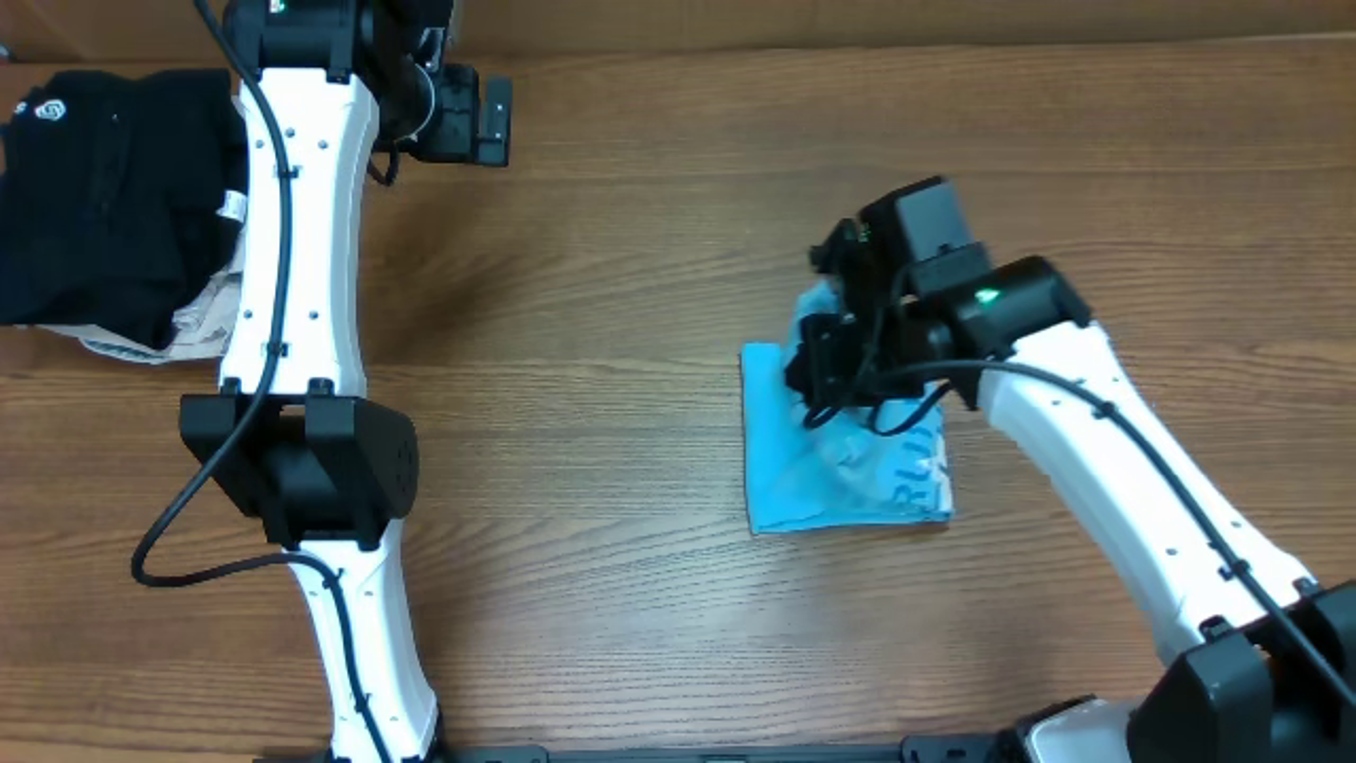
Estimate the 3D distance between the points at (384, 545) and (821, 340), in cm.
32.8
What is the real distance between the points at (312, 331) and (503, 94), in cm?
30.2
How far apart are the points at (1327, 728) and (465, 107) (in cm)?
63.4
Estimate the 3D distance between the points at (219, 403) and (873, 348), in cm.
41.0
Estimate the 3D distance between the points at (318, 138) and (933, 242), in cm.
36.3
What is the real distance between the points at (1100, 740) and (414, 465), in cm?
44.5
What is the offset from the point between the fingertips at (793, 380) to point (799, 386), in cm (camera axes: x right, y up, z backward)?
0.3, -0.5, 2.1
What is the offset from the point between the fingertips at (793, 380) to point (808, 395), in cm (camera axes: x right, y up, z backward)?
0.0, -1.1, 9.2
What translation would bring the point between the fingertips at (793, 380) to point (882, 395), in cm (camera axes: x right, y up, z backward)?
5.5, -1.1, 8.6
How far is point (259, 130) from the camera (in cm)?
51.9
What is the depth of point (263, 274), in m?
0.507
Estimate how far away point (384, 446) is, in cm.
53.6
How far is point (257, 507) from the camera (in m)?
0.557
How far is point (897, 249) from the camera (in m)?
0.623
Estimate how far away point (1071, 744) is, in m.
0.622
